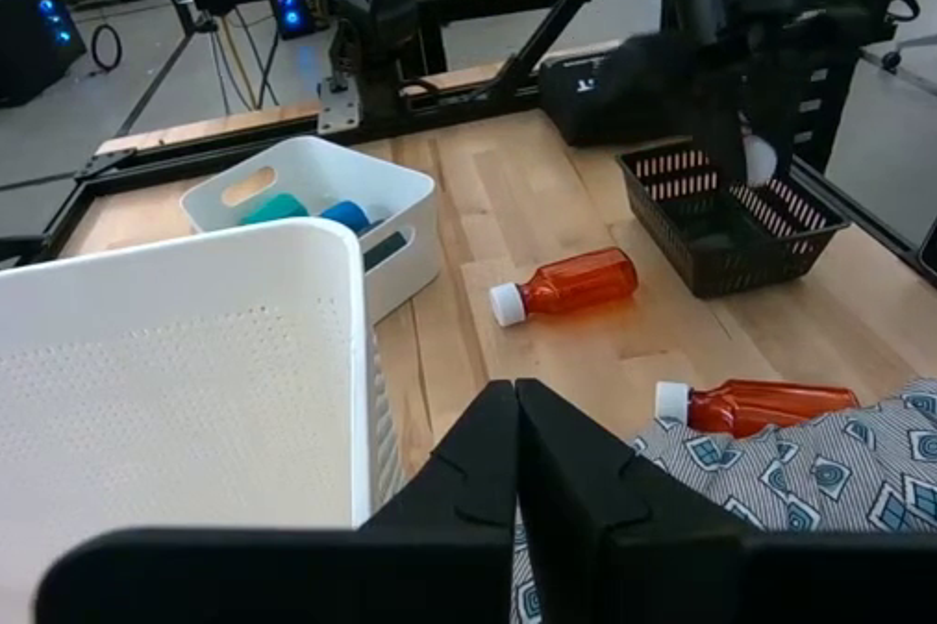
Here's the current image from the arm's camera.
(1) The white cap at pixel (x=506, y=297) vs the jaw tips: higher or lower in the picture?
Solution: The white cap at pixel (x=506, y=297) is higher in the picture.
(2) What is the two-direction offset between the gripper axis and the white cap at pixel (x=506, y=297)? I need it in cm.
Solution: The sideways and vertical offset from the gripper's axis to the white cap at pixel (x=506, y=297) is 2.2 cm right and 9.3 cm down.
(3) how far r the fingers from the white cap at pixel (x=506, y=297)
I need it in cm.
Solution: The separation between the fingertips and the white cap at pixel (x=506, y=297) measures 32.6 cm.
